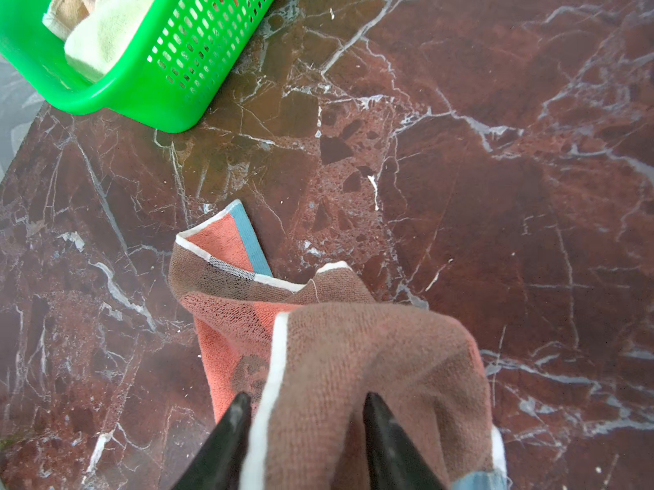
(1) What distance separates point <52, 69> from the camera, in centimeters? Just the number.
Solution: 23.6
(2) what is distance of point <227, 135> to the camera
Use centimeters. Just the number.
Solution: 26.4
(3) Camera-to-point <84, 245> range, in centimeters? Just the number.
Solution: 29.4
(4) I want to know how far point <73, 282> is from the camera. Use centimeters. Just the number.
Solution: 28.8
(5) How long would a straight line from point <84, 245> to point <52, 69> be, in centimeters? Just the number.
Solution: 16.4
(6) How far is point <215, 99> from where the picture was taken, in centimeters? Just the number.
Solution: 27.8
(7) the depth at point <41, 464>, in centimeters? Just the number.
Solution: 25.2
(8) Estimate the camera's range to point <217, 63>. Use centimeters. Just the number.
Solution: 25.1
